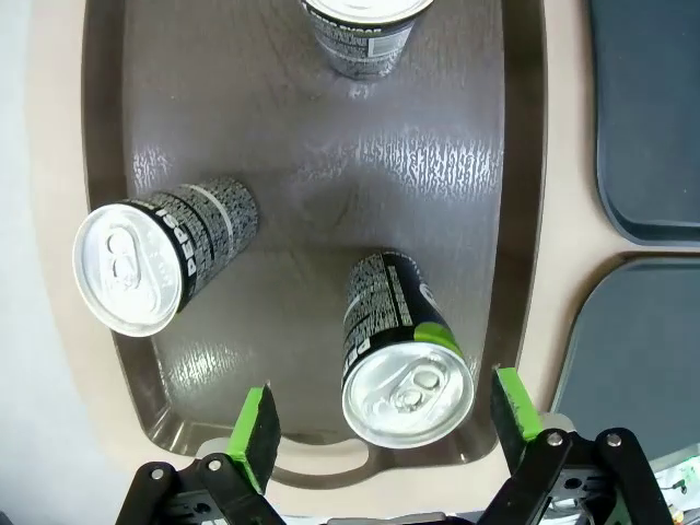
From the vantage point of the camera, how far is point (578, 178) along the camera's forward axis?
9.30 inches

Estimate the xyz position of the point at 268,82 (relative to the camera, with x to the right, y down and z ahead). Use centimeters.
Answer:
(-5.4, -12.0, 21.2)

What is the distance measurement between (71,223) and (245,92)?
0.167 m

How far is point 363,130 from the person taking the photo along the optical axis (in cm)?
22.4

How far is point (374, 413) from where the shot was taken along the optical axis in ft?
0.500

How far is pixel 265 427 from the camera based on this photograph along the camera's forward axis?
12.0cm

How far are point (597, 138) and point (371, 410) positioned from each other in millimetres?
227

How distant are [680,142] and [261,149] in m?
0.311

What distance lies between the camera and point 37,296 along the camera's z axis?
26.5 centimetres

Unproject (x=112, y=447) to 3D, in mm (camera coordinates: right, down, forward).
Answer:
(-254, 170, 328)

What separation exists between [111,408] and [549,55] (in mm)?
455

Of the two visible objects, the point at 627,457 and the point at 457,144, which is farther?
the point at 457,144

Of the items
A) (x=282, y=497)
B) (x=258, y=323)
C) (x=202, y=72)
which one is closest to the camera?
(x=202, y=72)

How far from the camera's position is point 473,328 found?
0.273 m

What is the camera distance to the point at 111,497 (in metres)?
0.367

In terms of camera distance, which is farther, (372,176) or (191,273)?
(372,176)

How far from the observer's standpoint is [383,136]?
0.225m

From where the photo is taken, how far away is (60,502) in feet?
1.300

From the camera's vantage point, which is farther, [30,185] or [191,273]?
[30,185]

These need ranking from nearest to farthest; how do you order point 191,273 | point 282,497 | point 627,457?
point 627,457, point 191,273, point 282,497

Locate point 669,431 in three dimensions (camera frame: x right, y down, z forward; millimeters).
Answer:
(360, 171, 330)

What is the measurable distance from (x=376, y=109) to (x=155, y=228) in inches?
5.88

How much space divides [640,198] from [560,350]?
5.31 inches
